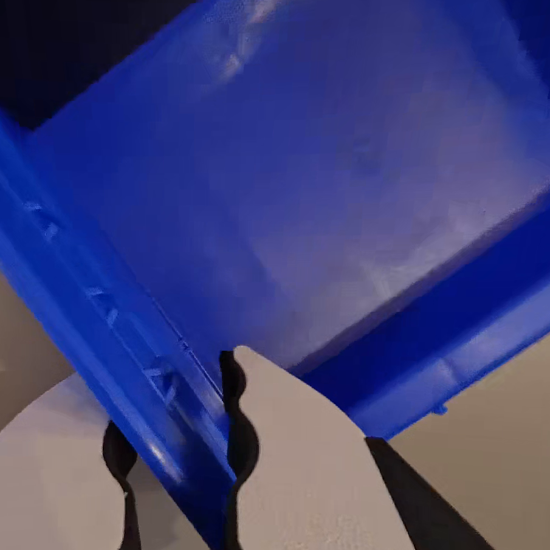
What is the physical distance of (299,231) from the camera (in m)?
0.194

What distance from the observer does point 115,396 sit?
0.292 feet

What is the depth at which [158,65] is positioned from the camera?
0.188 metres

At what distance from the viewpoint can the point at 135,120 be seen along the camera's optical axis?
186 mm

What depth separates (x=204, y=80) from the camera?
19.1cm

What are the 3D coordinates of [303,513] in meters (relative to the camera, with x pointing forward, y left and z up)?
(0.073, -0.005, -0.038)

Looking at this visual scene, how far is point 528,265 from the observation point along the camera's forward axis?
177 millimetres

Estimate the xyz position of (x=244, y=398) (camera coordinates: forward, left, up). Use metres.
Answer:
(0.102, 0.007, -0.027)

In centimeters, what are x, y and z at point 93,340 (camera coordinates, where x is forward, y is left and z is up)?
(9.3, 3.6, -1.3)

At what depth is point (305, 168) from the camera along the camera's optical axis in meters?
0.196

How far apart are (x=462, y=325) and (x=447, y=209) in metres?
0.056

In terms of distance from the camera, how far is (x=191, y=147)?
18.9cm

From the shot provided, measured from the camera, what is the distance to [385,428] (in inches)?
5.92
